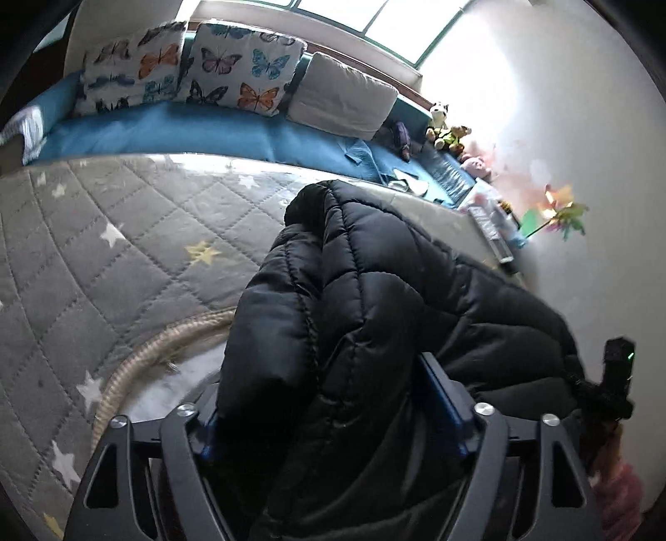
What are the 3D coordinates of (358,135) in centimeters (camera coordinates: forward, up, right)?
(145.6, 98.4, 15.6)

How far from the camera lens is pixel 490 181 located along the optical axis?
5.070 feet

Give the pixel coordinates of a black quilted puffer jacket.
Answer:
(375, 271)

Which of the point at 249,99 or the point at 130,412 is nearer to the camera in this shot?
the point at 130,412

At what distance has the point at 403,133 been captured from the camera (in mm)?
1535

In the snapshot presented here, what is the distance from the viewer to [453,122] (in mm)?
1708

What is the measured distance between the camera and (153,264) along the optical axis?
131 mm

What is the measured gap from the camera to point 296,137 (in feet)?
3.878

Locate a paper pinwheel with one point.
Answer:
(558, 212)

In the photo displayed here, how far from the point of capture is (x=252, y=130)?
1056 millimetres

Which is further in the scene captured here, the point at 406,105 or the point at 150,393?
the point at 406,105

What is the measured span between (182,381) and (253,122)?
141.1 centimetres

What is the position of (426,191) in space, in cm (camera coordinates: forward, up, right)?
(135.7, 55.3, 53.7)

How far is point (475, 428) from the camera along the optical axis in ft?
0.203

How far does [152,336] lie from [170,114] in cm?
140.4

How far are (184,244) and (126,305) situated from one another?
0.186ft

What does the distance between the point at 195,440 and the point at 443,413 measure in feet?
0.258

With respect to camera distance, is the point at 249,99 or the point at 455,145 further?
the point at 455,145

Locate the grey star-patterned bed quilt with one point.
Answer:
[104, 258]

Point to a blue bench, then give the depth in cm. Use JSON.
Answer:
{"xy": [187, 129], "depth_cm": 87.4}

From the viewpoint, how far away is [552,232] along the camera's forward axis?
3.770 ft
